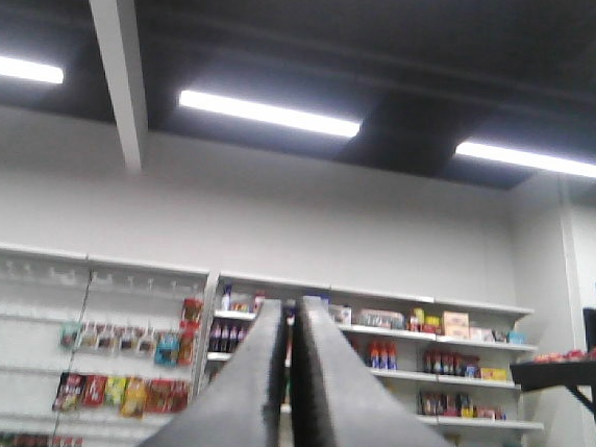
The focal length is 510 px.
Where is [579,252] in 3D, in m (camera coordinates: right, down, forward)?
(2.426, 0.249, 4.510)

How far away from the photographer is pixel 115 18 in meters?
2.79

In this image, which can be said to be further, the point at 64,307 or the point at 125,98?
the point at 64,307

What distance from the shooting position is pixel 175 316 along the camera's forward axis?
4.32 meters

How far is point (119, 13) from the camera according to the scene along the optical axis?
9.170 feet

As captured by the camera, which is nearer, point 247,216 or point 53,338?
point 53,338

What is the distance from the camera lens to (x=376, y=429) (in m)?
0.07

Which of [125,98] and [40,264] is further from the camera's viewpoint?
[40,264]

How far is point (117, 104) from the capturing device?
12.032ft

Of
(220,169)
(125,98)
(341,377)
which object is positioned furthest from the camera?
(220,169)

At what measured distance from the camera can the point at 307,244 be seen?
15.889 feet

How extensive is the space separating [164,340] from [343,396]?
438.2 centimetres

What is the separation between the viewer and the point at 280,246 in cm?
477.3

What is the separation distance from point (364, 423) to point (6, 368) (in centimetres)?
463.0

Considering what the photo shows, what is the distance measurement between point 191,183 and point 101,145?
87.5cm

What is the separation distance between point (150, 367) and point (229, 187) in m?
1.72

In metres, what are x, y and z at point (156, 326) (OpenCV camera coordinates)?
(-1.159, 0.846, 4.276)

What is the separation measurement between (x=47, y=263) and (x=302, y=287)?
2.09 meters

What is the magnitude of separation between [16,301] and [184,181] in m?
1.67

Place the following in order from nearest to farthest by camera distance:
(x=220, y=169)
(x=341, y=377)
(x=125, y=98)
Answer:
1. (x=341, y=377)
2. (x=125, y=98)
3. (x=220, y=169)

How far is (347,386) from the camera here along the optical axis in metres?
0.08

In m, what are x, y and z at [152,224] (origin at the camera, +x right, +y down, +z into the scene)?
(-1.289, 0.008, 4.576)

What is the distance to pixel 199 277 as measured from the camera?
14.448ft
